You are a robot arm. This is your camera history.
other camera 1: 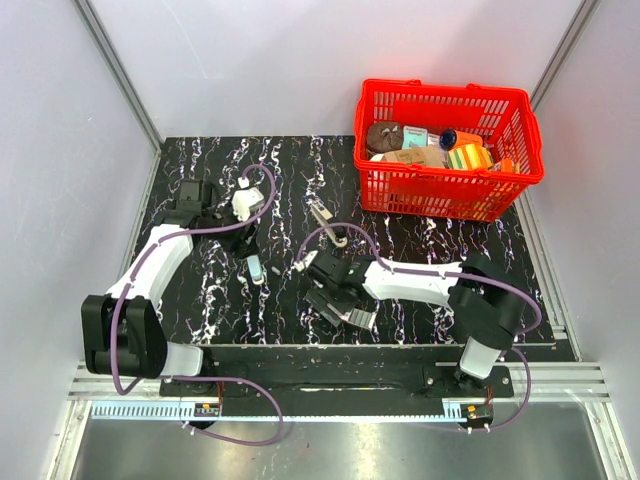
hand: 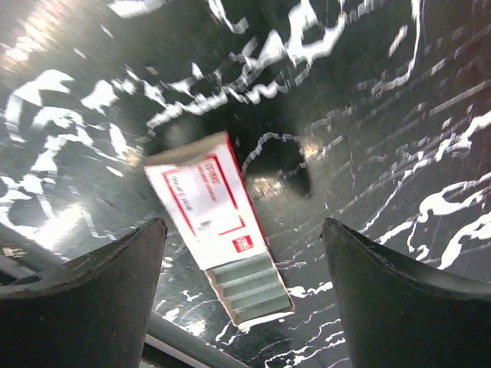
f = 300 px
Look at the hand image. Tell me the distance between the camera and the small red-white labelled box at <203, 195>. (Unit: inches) 5.7 inches
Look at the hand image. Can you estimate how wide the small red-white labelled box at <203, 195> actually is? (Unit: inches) 1.6 inches
